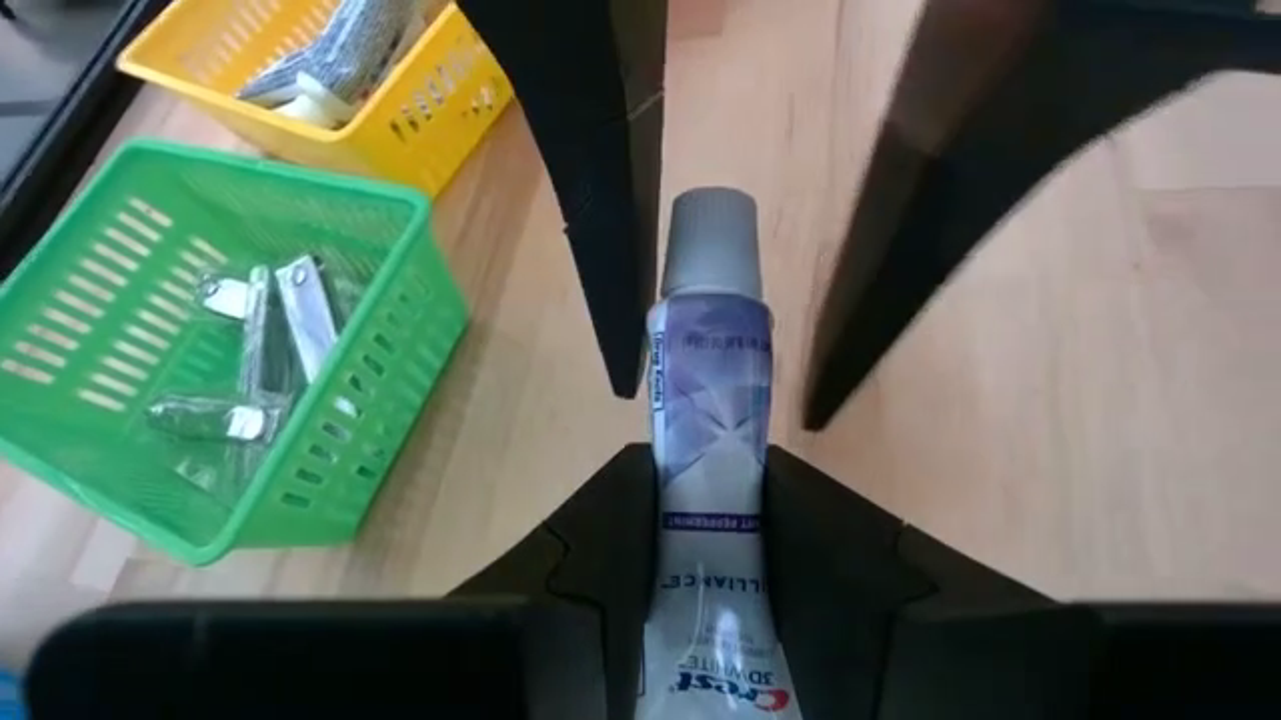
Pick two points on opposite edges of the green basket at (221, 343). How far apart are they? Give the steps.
True span ≈ 11.3 cm
Edges: (116, 523), (307, 169)
Span in pixels = √((307 − 116)² + (523 − 169)²) = 402 px
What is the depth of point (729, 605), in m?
0.087
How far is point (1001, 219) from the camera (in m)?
0.087
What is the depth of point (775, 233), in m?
0.219
